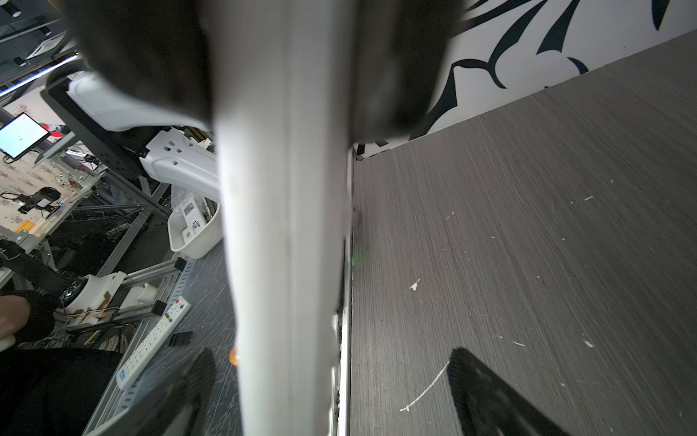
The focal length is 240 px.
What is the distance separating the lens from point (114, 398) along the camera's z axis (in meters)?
0.51

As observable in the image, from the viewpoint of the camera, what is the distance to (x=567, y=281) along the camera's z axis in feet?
0.91

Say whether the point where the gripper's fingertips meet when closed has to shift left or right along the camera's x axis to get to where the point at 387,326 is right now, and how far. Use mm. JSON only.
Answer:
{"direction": "right", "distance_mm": 78}

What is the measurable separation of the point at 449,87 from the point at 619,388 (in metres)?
0.51

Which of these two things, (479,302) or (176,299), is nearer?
(479,302)

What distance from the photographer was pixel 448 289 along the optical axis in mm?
332

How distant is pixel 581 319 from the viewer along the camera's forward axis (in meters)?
0.25

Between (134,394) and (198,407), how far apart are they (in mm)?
603

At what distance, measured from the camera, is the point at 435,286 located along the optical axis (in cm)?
34.1

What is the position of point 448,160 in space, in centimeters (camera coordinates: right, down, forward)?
(22.0, -10.7, 46.3)

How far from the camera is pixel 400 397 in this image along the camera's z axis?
28.8 centimetres

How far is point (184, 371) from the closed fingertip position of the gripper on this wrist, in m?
0.05

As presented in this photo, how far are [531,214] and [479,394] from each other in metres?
0.35

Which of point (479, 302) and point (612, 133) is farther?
point (612, 133)

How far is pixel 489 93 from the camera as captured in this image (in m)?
0.53

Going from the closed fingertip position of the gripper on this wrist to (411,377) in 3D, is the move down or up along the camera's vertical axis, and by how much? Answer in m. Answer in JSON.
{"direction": "down", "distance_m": 0.128}

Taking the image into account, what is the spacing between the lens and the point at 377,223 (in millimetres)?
456

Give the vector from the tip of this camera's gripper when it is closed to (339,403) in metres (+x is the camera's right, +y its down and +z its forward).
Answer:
(0.010, 0.171, 0.220)

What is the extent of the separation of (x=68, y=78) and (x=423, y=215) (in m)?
0.49

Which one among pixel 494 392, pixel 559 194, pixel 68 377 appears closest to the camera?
pixel 494 392

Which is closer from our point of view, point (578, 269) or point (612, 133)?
point (578, 269)

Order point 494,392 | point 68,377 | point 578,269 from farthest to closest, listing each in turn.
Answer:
point 68,377, point 578,269, point 494,392

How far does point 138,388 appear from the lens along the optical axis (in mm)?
494

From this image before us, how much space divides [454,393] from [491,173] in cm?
40.2

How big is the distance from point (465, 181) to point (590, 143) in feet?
0.54

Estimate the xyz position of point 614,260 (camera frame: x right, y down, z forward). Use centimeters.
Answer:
(31.0, 4.1, 26.8)

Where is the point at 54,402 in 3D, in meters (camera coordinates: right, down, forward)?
(-0.703, 0.432, 0.614)
